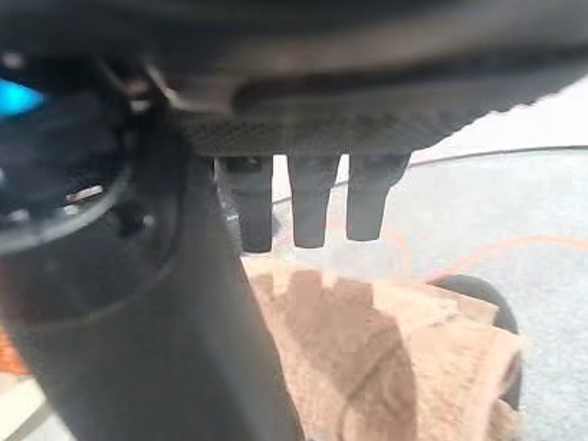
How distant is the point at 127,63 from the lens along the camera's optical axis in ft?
0.17

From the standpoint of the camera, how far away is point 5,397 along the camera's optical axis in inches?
14.45

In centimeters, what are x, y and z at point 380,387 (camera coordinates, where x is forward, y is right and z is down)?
(15.0, 3.1, 5.9)

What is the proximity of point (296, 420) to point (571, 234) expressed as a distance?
0.20 meters

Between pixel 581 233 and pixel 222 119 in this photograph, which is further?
pixel 581 233

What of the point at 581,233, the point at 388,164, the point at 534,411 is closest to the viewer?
the point at 388,164

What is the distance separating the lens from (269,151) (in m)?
0.08

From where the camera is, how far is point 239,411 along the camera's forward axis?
6.3 centimetres

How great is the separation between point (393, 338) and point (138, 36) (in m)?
0.14

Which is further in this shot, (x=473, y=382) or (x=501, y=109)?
(x=473, y=382)

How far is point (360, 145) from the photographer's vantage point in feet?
0.25

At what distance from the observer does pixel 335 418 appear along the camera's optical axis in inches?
6.11

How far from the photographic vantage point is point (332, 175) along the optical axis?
11.6 cm

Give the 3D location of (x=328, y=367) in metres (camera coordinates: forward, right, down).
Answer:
(0.164, 0.013, 0.057)

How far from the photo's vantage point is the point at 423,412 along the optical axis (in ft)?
0.46

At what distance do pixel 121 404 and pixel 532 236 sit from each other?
9.08 inches
